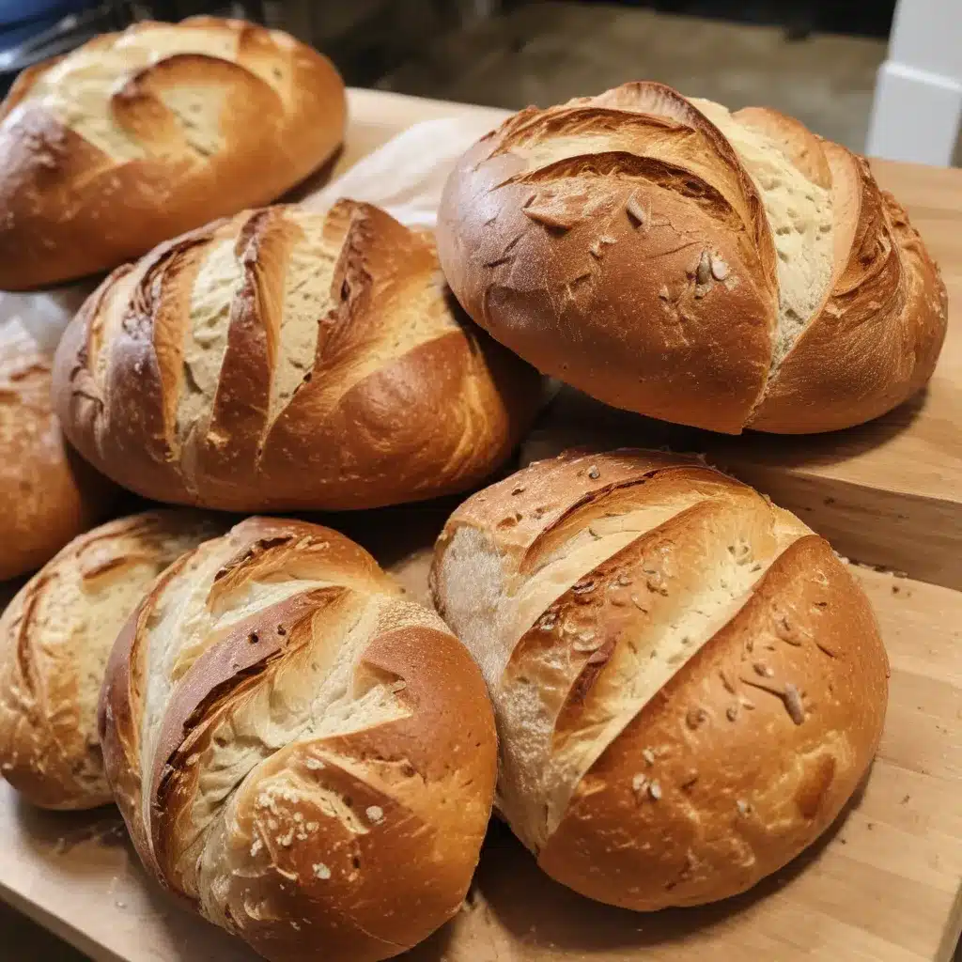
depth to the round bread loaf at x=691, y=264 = 62.4 cm
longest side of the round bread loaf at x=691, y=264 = 24.0 cm
